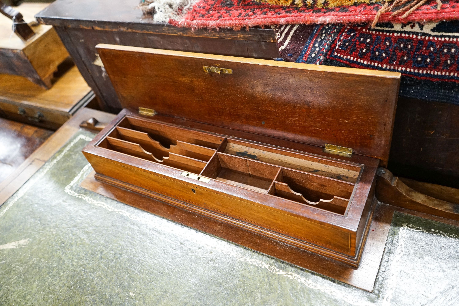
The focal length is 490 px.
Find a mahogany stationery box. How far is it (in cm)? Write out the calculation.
Location: (250, 142)
Edges: (120, 113), (386, 163)
Apparent span = √((386 - 120)² + (163 - 113)²) = 271 px
Actual span ≈ 50.7 cm
Distance = focal length · actual span / apparent span = 490 · 50.7 / 271 = 91.7 cm
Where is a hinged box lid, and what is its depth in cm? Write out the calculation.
Location: (259, 97)
Edges: (105, 69), (392, 117)
Apparent span = √((392 - 105)² + (117 - 69)²) = 291 px
Actual span ≈ 53.3 cm
Distance = focal length · actual span / apparent span = 490 · 53.3 / 291 = 89.7 cm
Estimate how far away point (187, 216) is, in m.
0.99
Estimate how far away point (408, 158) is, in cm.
94.5
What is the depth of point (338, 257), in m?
0.86
